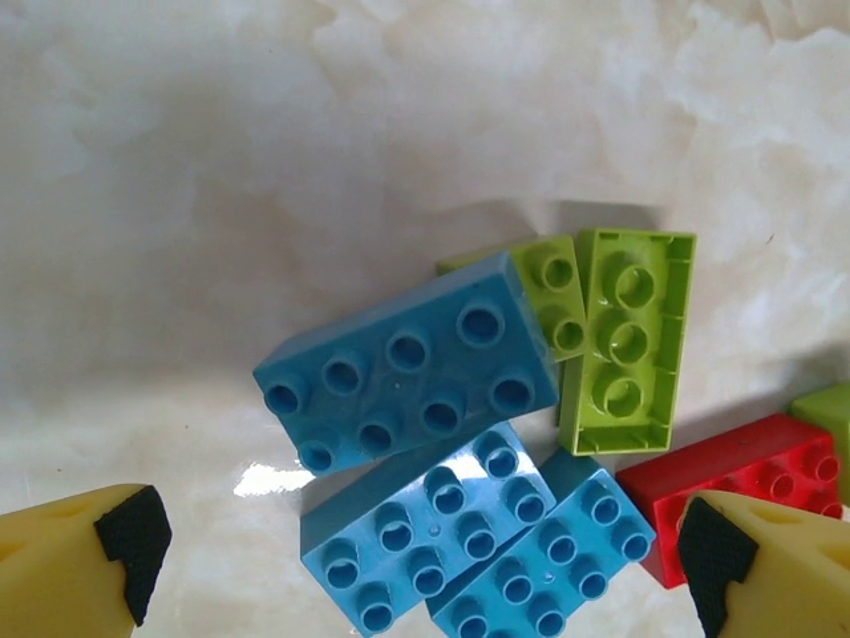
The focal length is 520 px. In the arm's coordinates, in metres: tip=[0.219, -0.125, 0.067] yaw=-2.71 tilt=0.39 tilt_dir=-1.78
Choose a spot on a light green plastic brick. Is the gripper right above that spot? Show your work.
Light green plastic brick: at (618, 388)
Spot straight below the gripper: (394, 461)
Gap right in the image ≈ 0.071 m
Gap up in the image ≈ 0.006 m
Image right, in the arm's axes = (cos(yaw), sin(yaw)) = (cos(-2.71), sin(-2.71)) = (-0.908, -0.418)
Image up, in the arm's axes = (-sin(yaw), cos(yaw)) = (0.418, -0.908)
Move = gap right × image right + gap up × image up = 0.071 × (-0.908, -0.418) + 0.006 × (0.418, -0.908) = (-0.062, -0.035) m
Goal = tip + move = (0.219, -0.125) + (-0.062, -0.035) = (0.157, -0.160) m
Distance to move = √((-0.062)² + (-0.035)²) = 0.071 m
Lined up (within 0.02 m)? 0.071 ≥ 0.02, so no
